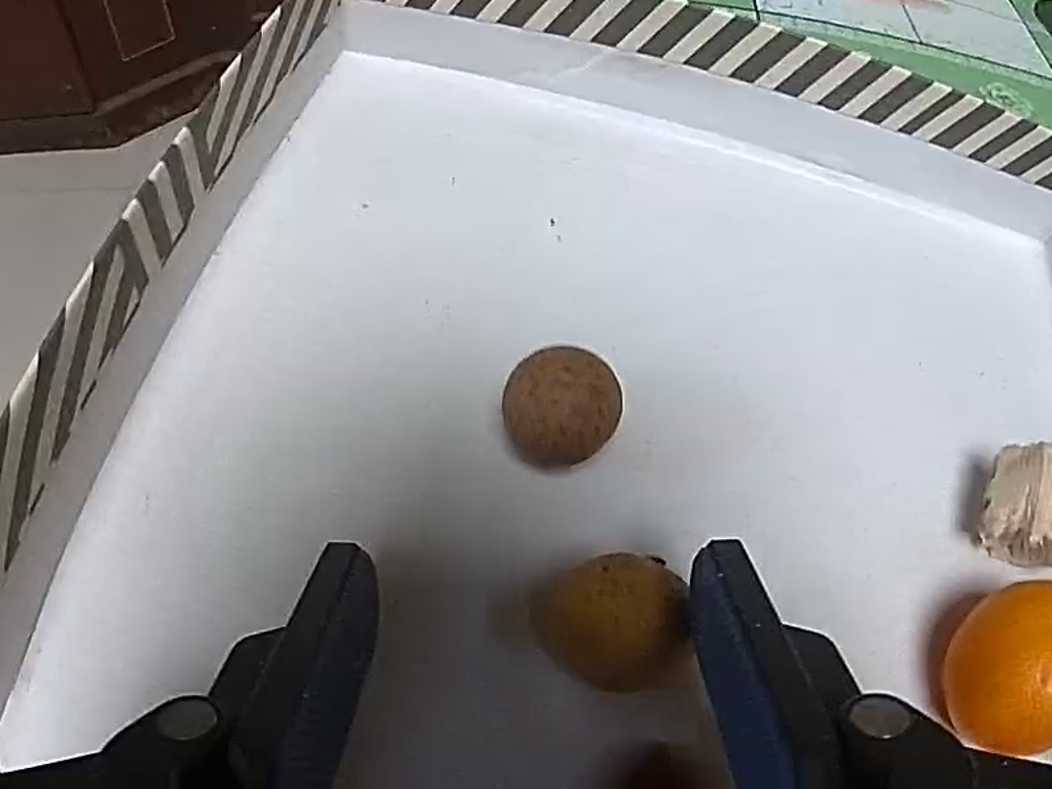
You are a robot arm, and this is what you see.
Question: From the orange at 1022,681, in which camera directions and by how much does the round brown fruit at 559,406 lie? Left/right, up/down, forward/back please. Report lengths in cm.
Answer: 8.0 cm left, 4.7 cm up, 2.9 cm forward

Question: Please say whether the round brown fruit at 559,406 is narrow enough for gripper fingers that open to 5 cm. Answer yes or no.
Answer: yes

